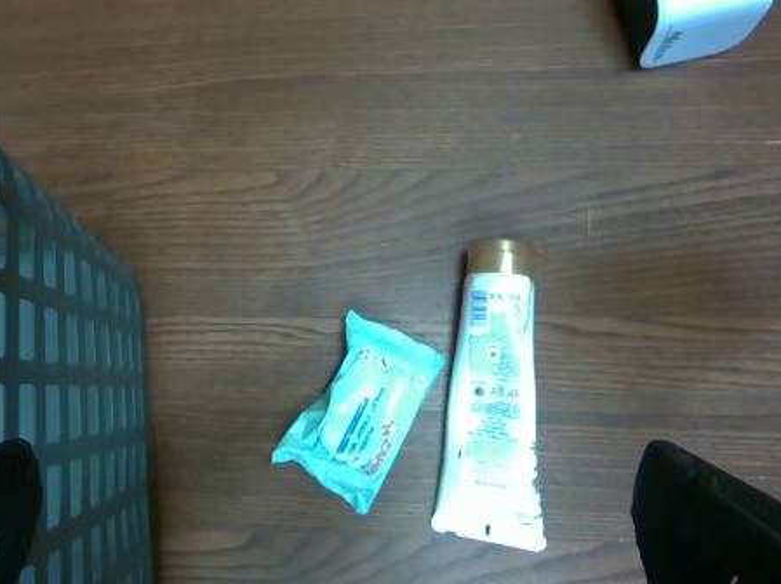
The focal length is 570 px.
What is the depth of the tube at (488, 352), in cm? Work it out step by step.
True size ≈ 21.1 cm
Endpoints: (488, 240), (488, 541)
Size in the image = 541 − 240 = 301 px
Distance = focal length × true size ÷ size in the image = 570 × 21.1 ÷ 301 = 40.0 cm
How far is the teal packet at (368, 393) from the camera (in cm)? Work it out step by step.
True size ≈ 12.2 cm
Endpoints: (320, 482), (401, 334)
Size in the image = √((401 − 320)² + (482 − 334)²) = 169 px
Distance = focal length × true size ÷ size in the image = 570 × 12.2 ÷ 169 = 41.1 cm
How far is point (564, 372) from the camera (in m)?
0.428
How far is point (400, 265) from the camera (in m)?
0.453
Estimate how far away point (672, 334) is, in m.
0.429
